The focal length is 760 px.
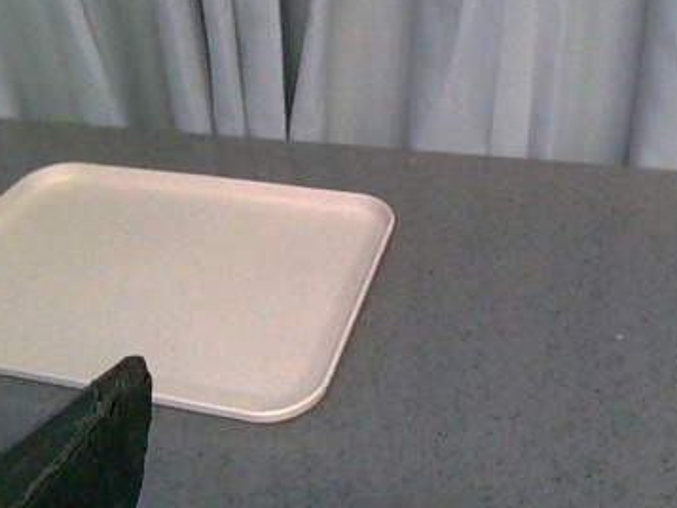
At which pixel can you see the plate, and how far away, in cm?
[139, 272], 54.3 cm

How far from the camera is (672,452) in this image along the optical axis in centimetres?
38.4

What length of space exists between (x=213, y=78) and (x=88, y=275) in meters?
0.23

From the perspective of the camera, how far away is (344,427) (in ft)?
1.36

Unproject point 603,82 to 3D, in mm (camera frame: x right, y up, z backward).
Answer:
(222, 143, -608)

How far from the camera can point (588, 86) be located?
0.61m

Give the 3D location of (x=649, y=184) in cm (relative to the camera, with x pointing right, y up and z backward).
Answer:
(25.8, 5.7, -60.6)

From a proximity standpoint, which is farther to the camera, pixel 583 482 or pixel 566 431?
pixel 566 431

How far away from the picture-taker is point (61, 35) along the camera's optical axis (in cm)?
69.5

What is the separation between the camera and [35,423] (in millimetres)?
433

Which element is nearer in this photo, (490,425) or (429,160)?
(490,425)

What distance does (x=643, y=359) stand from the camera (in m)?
0.44

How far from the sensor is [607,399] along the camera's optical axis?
16.43 inches

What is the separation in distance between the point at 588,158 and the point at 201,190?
0.33m

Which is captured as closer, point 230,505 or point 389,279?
point 230,505

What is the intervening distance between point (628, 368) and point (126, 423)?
0.40 meters

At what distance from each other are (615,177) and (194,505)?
1.405ft

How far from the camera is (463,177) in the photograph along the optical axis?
0.63m
